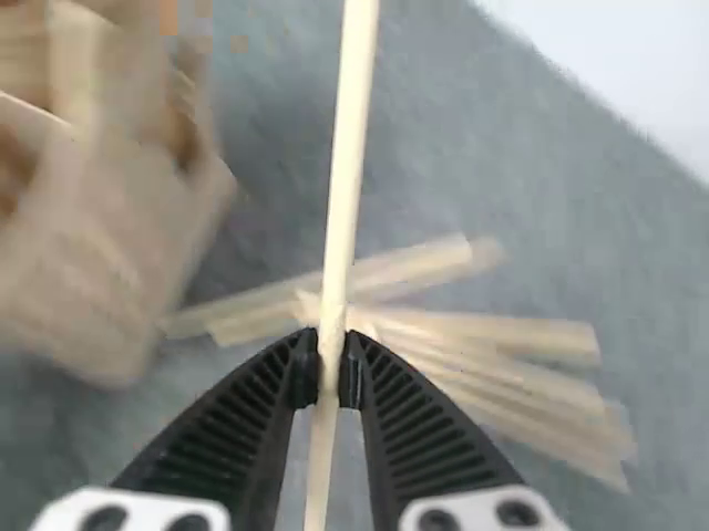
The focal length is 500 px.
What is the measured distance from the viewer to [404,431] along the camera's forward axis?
0.317 ft

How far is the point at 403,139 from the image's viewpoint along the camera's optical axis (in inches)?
14.40

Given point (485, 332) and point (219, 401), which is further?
point (485, 332)

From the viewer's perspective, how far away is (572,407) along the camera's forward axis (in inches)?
12.33

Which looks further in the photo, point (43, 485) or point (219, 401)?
point (43, 485)

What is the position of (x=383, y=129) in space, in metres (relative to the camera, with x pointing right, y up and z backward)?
(0.025, 0.095, -0.366)

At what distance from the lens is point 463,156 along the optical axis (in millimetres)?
367

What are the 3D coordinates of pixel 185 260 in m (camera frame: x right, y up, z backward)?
(-0.097, 0.000, -0.298)

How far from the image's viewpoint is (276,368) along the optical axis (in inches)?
4.52

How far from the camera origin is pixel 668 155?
38.9 centimetres

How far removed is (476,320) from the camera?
12.82 inches

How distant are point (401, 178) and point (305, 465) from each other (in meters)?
0.197

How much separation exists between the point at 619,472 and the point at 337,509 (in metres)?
0.172

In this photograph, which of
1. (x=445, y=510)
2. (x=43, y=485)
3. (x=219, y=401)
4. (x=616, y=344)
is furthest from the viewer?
(x=616, y=344)

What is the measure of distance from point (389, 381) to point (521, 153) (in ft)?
1.004

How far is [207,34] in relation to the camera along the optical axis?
0.377 metres

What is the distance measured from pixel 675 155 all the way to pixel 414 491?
1.332 ft

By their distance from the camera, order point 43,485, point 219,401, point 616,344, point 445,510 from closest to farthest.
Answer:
point 445,510 < point 219,401 < point 43,485 < point 616,344

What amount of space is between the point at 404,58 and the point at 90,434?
1.088 feet

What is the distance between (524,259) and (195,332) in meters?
0.220

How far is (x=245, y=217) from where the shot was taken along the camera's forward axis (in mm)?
331

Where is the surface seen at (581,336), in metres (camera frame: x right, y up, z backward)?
(0.152, -0.050, -0.331)
